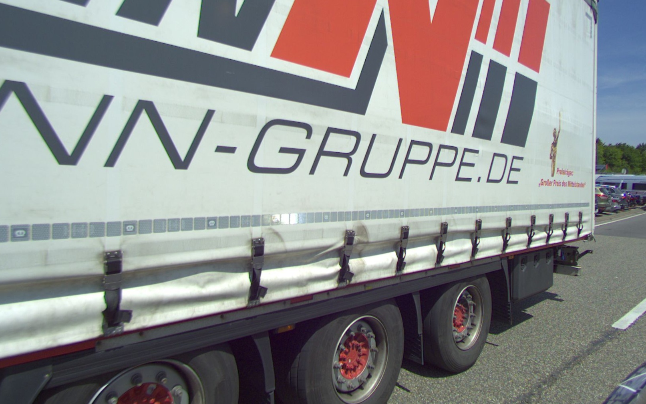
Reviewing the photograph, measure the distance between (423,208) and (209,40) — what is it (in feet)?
5.55

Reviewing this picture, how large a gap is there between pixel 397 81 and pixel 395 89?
0.21 ft

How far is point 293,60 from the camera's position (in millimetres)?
1728

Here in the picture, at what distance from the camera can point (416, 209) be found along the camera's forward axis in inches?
103

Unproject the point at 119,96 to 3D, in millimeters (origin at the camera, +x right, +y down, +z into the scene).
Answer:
(-722, -359, 1381)

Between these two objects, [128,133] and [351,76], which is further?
[351,76]

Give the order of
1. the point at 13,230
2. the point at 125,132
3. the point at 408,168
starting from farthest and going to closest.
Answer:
1. the point at 408,168
2. the point at 125,132
3. the point at 13,230

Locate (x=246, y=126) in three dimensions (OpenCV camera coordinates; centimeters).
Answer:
(-31, -29, 159)

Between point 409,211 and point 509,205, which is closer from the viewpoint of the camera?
point 409,211

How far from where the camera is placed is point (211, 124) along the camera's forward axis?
164 centimetres

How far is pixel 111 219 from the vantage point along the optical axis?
1.40 m

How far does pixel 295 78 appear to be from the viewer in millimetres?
1710

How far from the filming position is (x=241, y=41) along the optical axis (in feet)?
5.02

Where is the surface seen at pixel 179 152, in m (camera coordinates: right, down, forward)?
(-0.54, -0.18, 1.47)

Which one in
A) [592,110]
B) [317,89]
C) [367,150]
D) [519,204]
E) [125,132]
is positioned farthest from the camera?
[592,110]

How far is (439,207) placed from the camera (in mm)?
2800

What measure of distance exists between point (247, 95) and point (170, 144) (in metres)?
0.36

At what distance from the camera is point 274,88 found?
1.83 m

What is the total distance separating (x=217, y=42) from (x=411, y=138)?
4.87 ft

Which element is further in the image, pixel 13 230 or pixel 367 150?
pixel 367 150

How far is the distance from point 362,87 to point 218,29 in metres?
0.80

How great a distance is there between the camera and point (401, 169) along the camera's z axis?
2.33m

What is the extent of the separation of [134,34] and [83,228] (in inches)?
26.8
